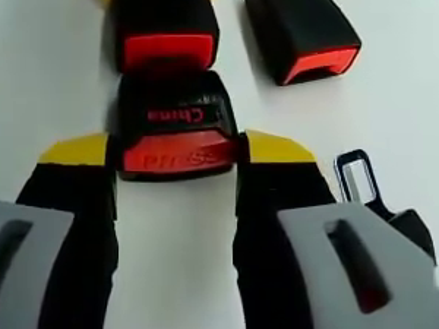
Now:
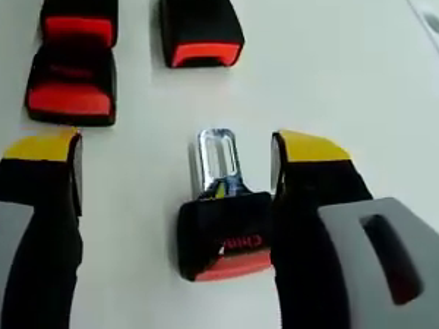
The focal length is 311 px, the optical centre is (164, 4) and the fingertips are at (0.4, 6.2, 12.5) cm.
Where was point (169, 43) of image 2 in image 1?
[279, 56]
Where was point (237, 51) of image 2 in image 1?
[353, 56]
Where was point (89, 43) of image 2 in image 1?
[184, 64]
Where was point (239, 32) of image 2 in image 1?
[353, 35]
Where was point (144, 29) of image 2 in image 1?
[235, 39]
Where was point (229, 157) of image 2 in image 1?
[365, 177]
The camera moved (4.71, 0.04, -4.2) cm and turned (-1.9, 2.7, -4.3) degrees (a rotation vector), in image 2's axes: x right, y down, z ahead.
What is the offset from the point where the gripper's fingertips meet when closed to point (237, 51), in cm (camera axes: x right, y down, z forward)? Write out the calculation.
Same point in image 1: (353, 56)
Lens distortion: too large to triangulate
Depth ≈ 19.8 cm
Right of the camera ≈ 4.8 cm
Down from the camera ≈ 3.1 cm
From the fingertips = (right, down, depth) - fingertips = (4.8, 3.1, 19.8) - (0.4, 6.2, 12.5) = (4.4, -3.1, 7.3) cm
Between the fingers? no
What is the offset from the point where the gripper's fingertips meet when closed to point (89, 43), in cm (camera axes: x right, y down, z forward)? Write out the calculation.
Same point in image 1: (184, 64)
Lens distortion: small
With the camera's turn undone = (184, 64) rotated by (1.9, -2.7, 4.3) degrees = (165, 54)
Parallax in x = 165 - 89 = 76 px
Pixels from centre = 165 - 164 = 1 px
Depth = (focal length × move right - pixels from centre × move ahead) / parallax = (311 × 4.71 - 1 × (-4.2)) / 76 = (1464.81 - (-4.2)) / 76 = 1469.01 / 76 = 19.3 cm
Right of the camera = (x - centre x) × depth / focal length = (89 - 164) × 19.3 / 311 = -4.7 cm
Down from the camera = (y - centre y) × depth / focal length = (43 - 4) × 19.3 / 311 = 2.4 cm
From the fingertips = (right, down, depth) - fingertips = (-4.7, 2.4, 19.3) - (0.4, 6.2, 12.5) = (-5.1, -3.8, 6.8) cm
Between the fingers? no
